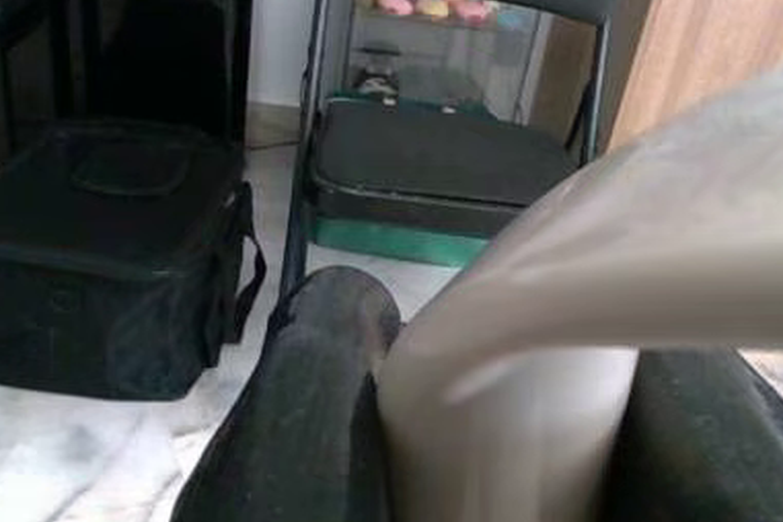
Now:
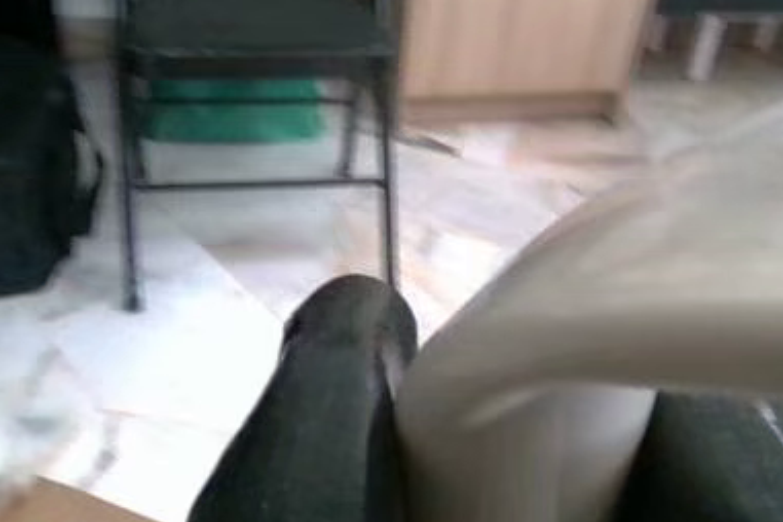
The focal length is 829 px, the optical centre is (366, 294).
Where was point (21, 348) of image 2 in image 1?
[144, 464]
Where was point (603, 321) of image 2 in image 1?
moved
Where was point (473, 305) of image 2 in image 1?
moved
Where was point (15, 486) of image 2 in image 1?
out of view
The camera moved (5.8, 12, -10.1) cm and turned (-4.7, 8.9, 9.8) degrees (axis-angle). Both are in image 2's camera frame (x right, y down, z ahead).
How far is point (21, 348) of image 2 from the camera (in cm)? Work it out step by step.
Match in image 1: (144, 464)
Lens distortion: small
Without the rotation = (144, 464) rotated by (4.7, -8.9, -9.8) degrees = (33, 449)
Parallax in y = 449 − 348 = 101 px
Pixels from centre = 449 − 294 = 155 px
Depth = (focal length × move down − pixels from centre × move ahead) / parallax = (829 × 12 − 155 × (-10.1)) / 101 = (9948 − (-1565.5)) / 101 = 11513.5 / 101 = 114.0 cm
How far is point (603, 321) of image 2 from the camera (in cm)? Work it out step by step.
Match in image 1: it moved, so can't triangulate
Depth by eye ≈ 6.3 cm
